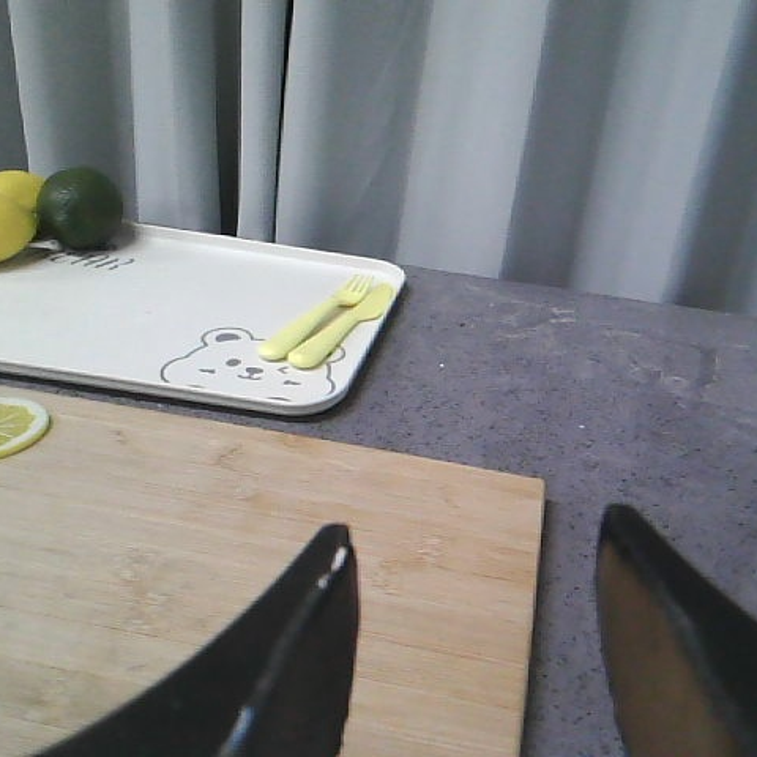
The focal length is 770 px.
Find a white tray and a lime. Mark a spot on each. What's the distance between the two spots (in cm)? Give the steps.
White tray: at (166, 314), depth ~ 58.9 cm
Lime: at (79, 208), depth ~ 64.3 cm
Gap in the image plane ~ 12.8 cm
Depth gap = 64.3 - 58.9 = 5.4 cm
Distance = sqrt(gap in the image plane**2 + depth gap**2) = sqrt(12.8**2 + 5.4**2) = 13.9 cm
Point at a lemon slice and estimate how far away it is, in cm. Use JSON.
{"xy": [5, 425], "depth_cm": 41.7}
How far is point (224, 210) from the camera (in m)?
0.780
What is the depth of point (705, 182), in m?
0.700
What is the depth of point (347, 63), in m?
0.694
